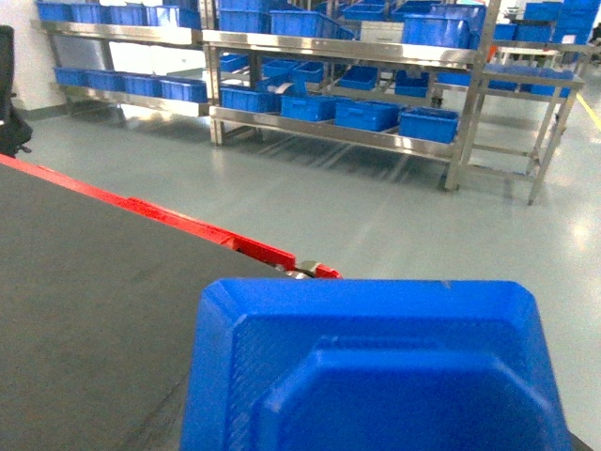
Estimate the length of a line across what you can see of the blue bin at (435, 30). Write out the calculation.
Real span ≈ 38.4 cm
Edges: (404, 28), (469, 34)
Span in pixels = sqrt((469 - 404)^2 + (34 - 28)^2) = 65 px
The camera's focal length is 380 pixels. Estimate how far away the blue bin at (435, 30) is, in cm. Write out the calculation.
Distance from the camera = focal length * real span / span in pixels = 380 * 38.4 / 65 = 224.5 cm
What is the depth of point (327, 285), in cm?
8.6
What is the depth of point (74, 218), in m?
0.556
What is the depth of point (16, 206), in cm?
58.5
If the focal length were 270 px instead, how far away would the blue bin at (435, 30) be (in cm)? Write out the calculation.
Distance from the camera = focal length * real span / span in pixels = 270 * 38.4 / 65 = 159.5 cm
